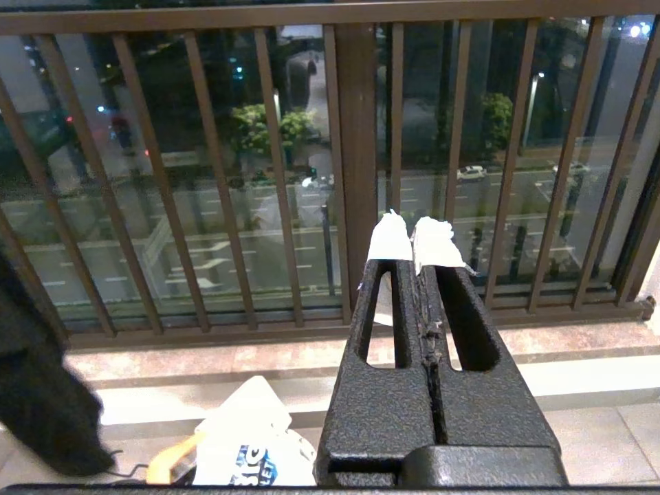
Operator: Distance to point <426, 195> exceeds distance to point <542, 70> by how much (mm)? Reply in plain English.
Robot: Subtracting the depth of point <542, 70> from that of point <426, 195> gives 165 millimetres.
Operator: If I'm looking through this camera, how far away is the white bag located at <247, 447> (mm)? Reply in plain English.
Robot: The depth of the white bag located at <247, 447> is 930 millimetres.
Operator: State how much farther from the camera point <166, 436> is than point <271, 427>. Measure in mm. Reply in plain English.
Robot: Taking point <271, 427> as the reference, point <166, 436> is farther away by 393 millimetres.
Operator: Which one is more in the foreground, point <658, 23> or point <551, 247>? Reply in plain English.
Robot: Comparing how far point <658, 23> and point <551, 247> are from the camera, the nearer is point <658, 23>.
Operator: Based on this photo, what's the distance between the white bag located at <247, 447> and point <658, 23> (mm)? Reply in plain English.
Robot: A straight line from the white bag located at <247, 447> to point <658, 23> would be 1173 millimetres long.
